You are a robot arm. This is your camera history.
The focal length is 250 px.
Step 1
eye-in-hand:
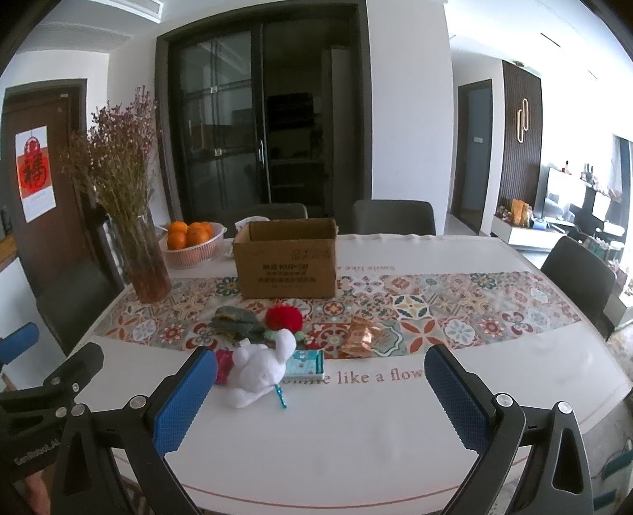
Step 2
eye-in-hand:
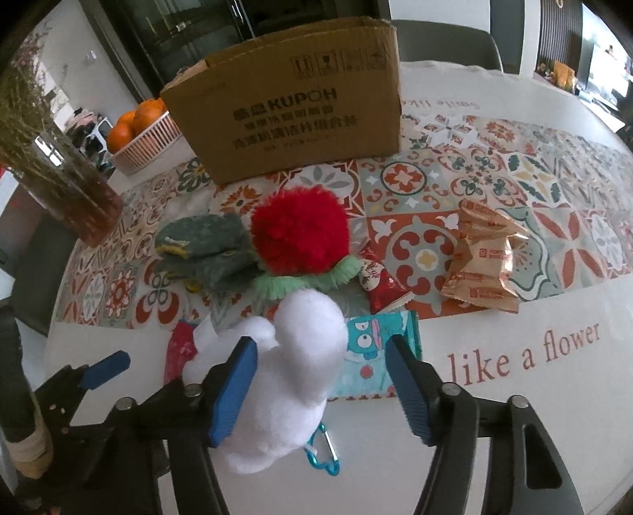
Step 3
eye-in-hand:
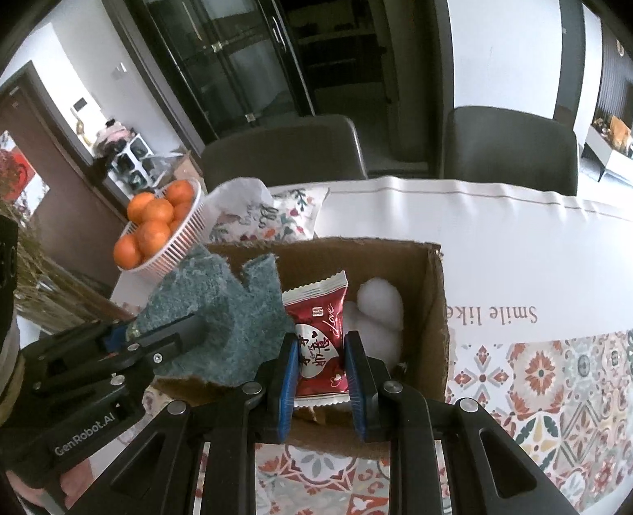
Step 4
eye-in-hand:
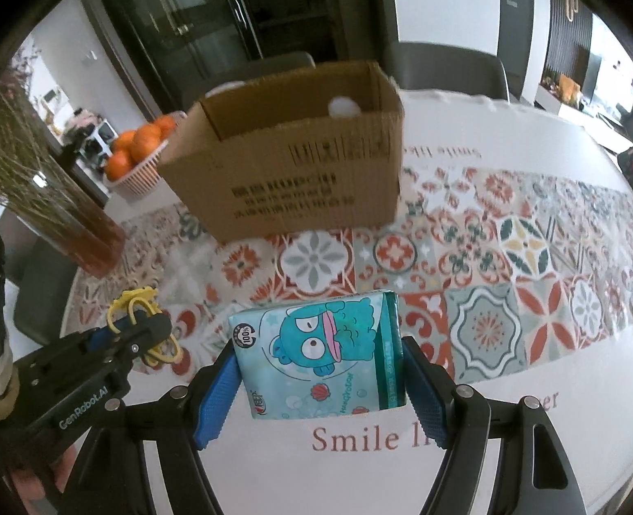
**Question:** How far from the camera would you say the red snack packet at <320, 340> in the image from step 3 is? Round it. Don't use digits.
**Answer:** Four inches.

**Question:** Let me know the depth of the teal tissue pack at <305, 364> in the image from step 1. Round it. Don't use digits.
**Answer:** Fifteen inches.

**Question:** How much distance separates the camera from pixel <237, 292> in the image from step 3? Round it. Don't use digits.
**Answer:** Six inches.

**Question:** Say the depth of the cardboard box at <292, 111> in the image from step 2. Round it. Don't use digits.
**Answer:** Nine inches.

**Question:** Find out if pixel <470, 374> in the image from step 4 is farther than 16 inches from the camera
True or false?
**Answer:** False.

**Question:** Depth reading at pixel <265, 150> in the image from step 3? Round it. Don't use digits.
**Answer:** Nineteen inches.

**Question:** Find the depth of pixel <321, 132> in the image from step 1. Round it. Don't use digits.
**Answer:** Seventy inches.

